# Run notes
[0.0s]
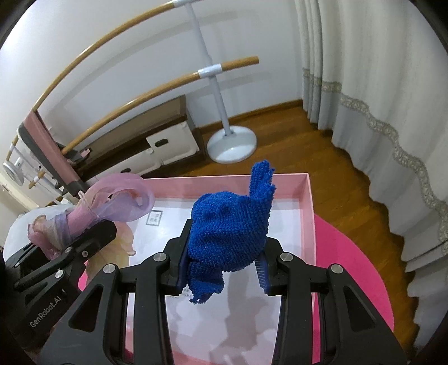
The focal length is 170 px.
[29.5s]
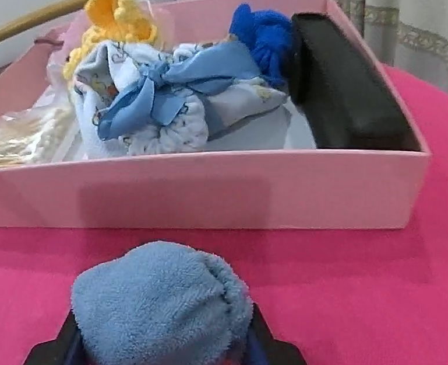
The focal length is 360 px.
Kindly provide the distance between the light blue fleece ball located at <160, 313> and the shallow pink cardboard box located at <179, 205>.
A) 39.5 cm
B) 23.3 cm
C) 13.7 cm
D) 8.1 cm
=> D)
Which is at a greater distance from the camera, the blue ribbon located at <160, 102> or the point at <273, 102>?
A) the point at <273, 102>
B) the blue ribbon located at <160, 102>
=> A)
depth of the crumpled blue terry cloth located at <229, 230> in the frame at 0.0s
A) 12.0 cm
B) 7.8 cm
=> B)
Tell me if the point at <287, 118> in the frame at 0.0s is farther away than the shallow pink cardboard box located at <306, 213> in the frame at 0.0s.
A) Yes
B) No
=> A)
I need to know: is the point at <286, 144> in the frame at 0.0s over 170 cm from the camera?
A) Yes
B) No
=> B)
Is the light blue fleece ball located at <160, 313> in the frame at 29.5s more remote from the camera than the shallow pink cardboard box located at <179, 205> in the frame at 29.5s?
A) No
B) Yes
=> A)
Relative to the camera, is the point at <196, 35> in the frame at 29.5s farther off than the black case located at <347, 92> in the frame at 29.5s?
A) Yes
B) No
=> A)
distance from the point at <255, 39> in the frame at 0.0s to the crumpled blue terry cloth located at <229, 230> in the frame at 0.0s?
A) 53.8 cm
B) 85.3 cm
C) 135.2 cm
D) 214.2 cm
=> C)
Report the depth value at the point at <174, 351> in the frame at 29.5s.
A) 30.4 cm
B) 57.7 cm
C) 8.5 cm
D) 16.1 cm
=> C)
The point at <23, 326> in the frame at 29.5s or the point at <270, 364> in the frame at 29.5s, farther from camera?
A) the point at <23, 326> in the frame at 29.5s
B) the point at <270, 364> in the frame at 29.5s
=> A)
